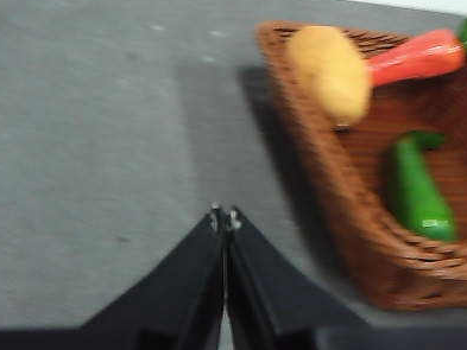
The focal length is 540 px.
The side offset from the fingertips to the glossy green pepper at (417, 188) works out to 11.6 cm right.
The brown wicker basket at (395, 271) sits 15.7 cm from the gripper's fingertips.
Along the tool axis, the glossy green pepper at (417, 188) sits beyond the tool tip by 17.5 cm.
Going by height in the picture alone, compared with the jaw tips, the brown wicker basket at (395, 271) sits lower.
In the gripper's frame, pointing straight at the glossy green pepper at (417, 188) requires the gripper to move down.
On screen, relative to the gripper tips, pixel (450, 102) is higher.
